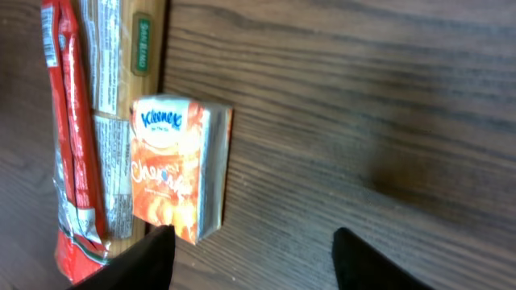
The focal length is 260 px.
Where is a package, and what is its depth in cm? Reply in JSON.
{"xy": [180, 139], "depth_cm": 13.1}
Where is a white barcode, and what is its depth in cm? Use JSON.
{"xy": [47, 11], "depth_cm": 14.5}
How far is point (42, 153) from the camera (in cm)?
25.9
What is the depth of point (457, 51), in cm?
9.5
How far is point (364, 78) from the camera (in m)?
0.11
